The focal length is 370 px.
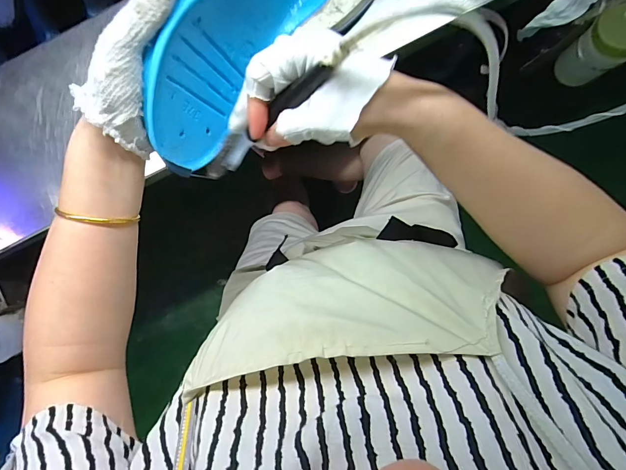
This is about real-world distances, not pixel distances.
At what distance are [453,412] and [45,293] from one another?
286mm

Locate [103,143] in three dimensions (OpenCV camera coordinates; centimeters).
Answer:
(-15.7, -6.8, 27.2)

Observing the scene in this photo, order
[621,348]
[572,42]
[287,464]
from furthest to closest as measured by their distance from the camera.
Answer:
[572,42] → [621,348] → [287,464]

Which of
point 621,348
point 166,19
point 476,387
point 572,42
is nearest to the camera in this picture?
point 476,387

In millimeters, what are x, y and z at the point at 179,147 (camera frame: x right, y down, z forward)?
(-110, -72, 302)

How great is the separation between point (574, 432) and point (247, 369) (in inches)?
6.35

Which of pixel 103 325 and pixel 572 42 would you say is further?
pixel 572 42

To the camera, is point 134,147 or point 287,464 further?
point 134,147

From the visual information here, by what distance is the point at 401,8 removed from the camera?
51.5cm

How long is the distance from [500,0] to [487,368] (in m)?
0.525

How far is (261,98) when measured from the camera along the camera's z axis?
255 mm

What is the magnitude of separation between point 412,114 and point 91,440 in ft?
0.953

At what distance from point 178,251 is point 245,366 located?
1109mm

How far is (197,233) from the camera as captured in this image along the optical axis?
1.272 m

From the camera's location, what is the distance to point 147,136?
0.280 meters

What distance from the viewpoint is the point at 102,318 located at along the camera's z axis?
0.287m

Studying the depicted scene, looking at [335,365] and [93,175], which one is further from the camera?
[93,175]

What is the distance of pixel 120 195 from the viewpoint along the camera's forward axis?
28.8 cm

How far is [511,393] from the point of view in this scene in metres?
0.189

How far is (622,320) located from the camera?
0.750 feet

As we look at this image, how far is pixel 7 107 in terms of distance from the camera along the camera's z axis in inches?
20.52

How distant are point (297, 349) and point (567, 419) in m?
0.132

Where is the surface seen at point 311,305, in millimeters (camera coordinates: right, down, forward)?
(-2, 45, 242)
